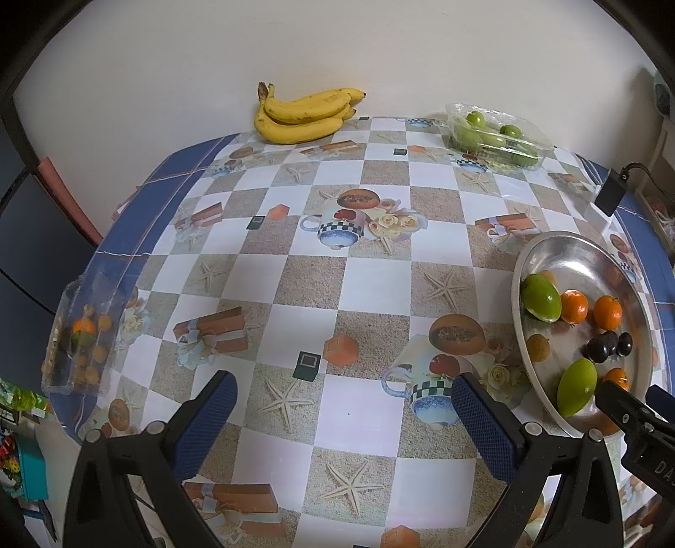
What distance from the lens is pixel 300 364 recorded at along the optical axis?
0.718 feet

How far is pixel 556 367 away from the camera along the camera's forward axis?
180 millimetres

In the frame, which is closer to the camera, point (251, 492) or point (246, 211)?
point (251, 492)

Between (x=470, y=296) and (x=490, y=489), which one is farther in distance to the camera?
(x=470, y=296)

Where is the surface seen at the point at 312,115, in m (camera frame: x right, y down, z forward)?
(-0.052, -0.323, 0.376)

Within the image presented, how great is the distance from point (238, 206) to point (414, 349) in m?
0.31

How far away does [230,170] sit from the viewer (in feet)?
1.33

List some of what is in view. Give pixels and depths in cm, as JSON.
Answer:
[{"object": "steel bowl", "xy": [561, 249], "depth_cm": 21.9}]

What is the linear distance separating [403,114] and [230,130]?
1.343 feet

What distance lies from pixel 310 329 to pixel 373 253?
0.10 meters

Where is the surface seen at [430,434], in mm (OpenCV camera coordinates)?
(70, 109, 177)

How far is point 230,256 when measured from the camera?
0.970 ft

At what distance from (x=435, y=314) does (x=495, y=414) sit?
160 mm

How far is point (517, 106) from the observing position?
334 millimetres

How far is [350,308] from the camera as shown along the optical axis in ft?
0.79

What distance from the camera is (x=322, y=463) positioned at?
0.577 ft

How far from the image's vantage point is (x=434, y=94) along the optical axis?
0.38 meters

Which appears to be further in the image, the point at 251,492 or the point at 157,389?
the point at 157,389
